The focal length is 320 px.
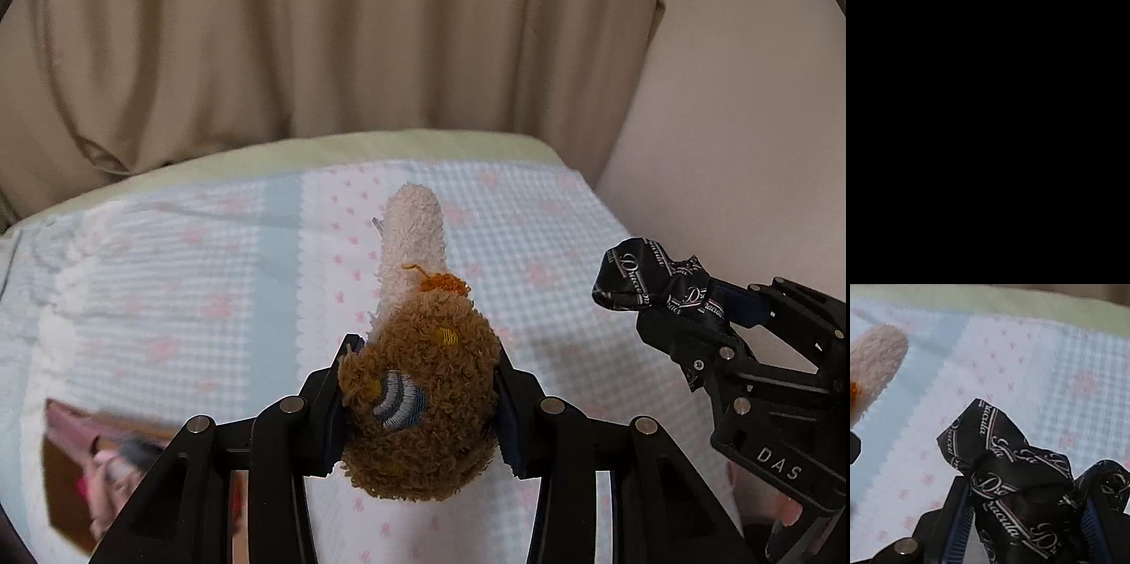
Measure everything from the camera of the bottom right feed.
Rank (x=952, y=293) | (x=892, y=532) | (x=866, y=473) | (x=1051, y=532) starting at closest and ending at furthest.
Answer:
1. (x=1051, y=532)
2. (x=892, y=532)
3. (x=866, y=473)
4. (x=952, y=293)

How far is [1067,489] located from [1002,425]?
38 millimetres

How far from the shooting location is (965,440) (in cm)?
12.6

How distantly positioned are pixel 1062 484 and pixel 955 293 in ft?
2.213

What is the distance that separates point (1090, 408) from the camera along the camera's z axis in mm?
435

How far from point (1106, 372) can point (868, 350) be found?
1.336ft

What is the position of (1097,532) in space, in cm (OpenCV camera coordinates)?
(3.1, 3.3, 8.7)

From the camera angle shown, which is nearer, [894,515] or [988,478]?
[988,478]

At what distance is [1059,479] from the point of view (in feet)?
0.352

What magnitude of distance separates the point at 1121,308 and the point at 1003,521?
24.76 inches

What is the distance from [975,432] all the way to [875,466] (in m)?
0.337

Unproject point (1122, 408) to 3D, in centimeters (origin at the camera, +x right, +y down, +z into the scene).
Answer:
(19.1, -2.1, 42.7)

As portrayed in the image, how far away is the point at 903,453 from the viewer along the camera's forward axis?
428mm

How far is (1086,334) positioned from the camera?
0.529 meters

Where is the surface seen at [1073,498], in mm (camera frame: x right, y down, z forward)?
(28, 26, 104)

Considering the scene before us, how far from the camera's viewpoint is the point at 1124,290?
627 millimetres

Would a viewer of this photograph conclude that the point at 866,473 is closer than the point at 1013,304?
Yes

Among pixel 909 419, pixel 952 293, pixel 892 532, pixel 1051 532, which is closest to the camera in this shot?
pixel 1051 532

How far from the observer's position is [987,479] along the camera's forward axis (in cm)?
11.1

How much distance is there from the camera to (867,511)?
1.238 feet

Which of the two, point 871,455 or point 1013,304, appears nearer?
point 871,455

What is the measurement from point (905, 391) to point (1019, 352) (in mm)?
202

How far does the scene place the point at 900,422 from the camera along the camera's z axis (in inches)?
18.22
